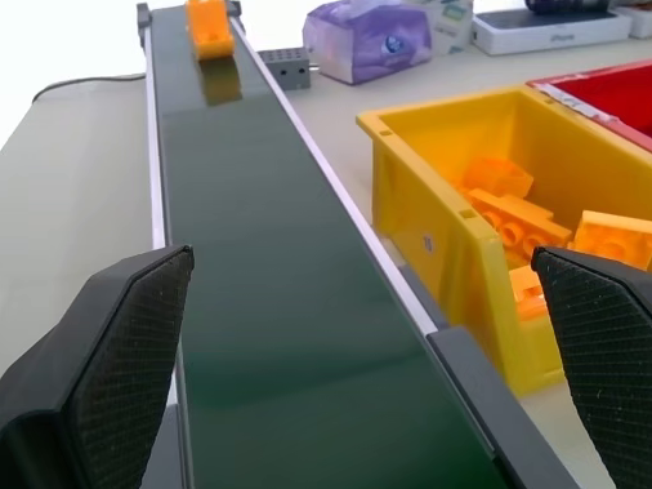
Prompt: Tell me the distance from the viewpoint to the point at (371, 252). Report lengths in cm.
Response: around 20.6 cm

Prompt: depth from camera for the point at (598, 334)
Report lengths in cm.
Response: around 8.3 cm

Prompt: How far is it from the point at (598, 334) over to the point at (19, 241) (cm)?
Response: around 37.7 cm

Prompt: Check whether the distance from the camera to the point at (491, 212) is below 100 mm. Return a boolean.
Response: false

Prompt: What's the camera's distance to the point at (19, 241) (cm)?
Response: around 35.5 cm

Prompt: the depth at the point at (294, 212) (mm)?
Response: around 229 mm

